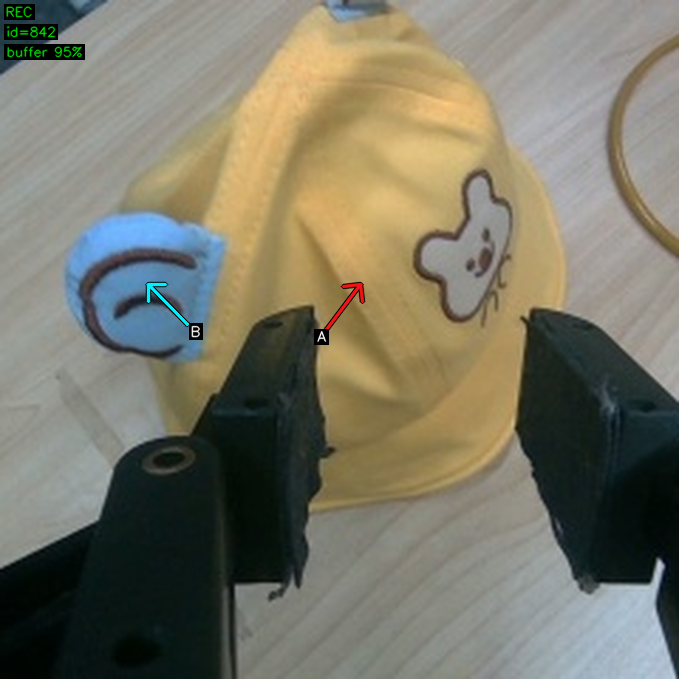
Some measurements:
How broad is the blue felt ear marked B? 0.037 m
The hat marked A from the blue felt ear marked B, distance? 0.062 m
